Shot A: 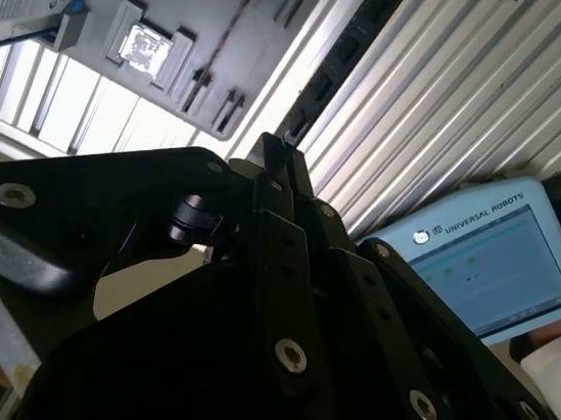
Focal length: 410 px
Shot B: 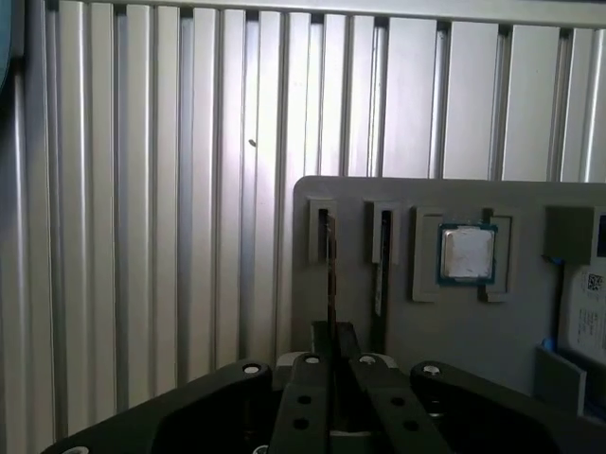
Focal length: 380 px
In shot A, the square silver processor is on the left.
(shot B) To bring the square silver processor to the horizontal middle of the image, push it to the left.
